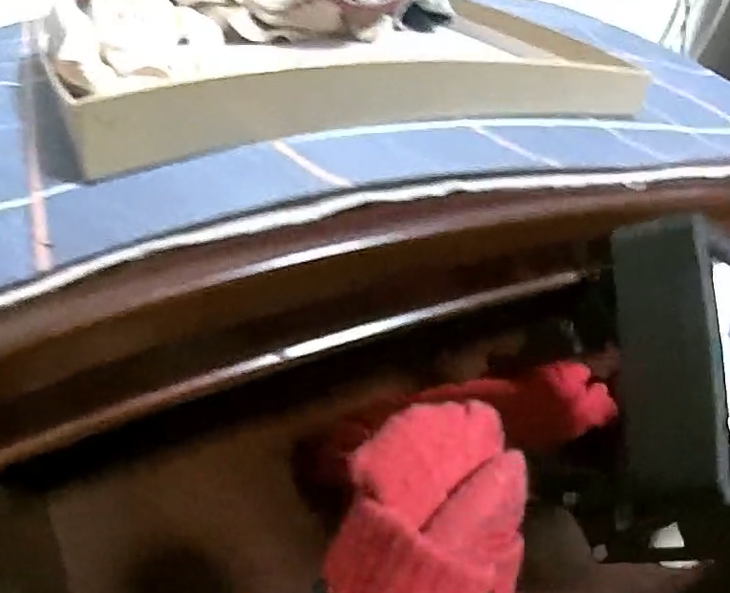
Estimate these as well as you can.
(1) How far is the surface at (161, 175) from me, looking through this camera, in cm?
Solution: I'd say 21.0 cm.
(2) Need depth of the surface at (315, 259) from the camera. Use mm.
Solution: Close to 188 mm.
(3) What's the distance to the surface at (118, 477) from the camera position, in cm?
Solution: That's 27.2 cm.
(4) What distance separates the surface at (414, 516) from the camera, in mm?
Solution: Somewhere near 96 mm.
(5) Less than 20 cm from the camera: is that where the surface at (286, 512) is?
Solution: no
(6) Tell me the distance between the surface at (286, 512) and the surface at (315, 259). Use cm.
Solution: Looks like 14.2 cm.
